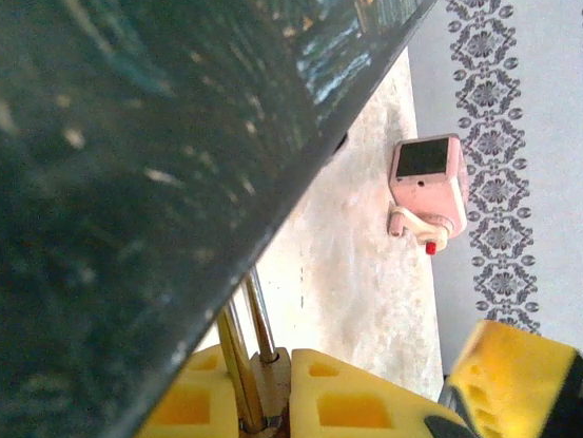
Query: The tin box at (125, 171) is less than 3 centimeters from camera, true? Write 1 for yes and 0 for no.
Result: 0
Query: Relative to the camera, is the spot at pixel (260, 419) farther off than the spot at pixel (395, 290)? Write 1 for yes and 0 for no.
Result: 0
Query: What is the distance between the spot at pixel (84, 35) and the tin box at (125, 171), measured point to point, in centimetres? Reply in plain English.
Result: Around 1.4 centimeters.
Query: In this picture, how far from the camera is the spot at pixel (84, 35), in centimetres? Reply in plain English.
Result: About 4.1 centimeters from the camera.
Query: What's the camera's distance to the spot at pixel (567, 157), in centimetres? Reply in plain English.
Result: Its depth is about 49.1 centimeters.
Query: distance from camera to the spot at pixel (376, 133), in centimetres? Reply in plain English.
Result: Close to 35.4 centimeters.
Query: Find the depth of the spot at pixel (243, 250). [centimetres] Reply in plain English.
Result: 5.3 centimeters or so.
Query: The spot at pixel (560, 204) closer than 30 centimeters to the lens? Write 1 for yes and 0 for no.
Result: 0
